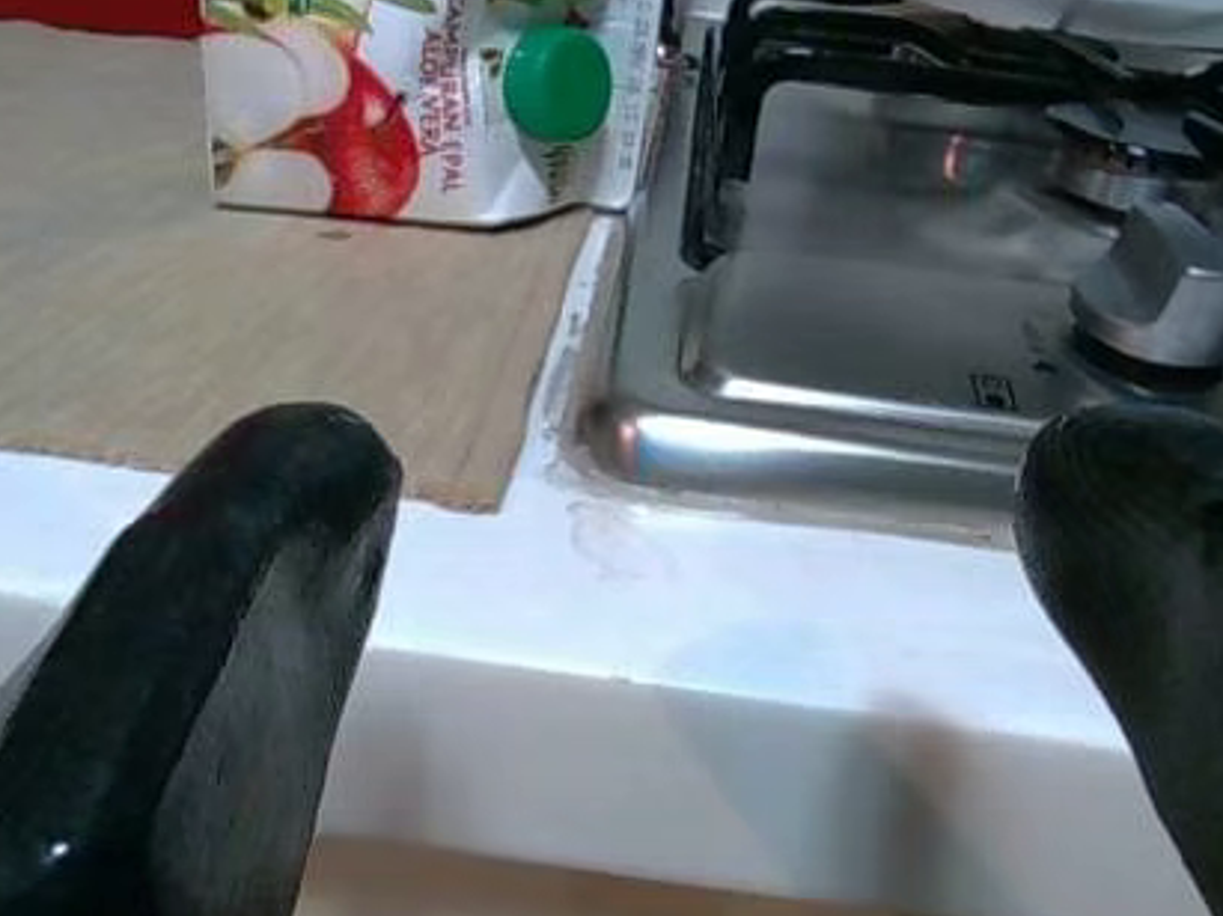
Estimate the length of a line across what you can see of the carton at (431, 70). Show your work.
Actual span ≈ 11.4 cm
Opposite edges: (200, 53), (657, 88)
Apparent span = √((657 − 200)² + (88 − 53)²) = 458 px
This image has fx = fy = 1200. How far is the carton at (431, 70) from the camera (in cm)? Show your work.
Distance from the camera = focal length × actual span ÷ apparent span = 1200 × 11.4 ÷ 458 = 29.9 cm
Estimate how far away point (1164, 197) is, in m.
0.331
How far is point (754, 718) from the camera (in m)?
0.155
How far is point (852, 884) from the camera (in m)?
0.163
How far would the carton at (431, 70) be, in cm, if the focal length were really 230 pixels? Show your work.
Distance from the camera = focal length × actual span ÷ apparent span = 230 × 11.4 ÷ 458 = 5.7 cm
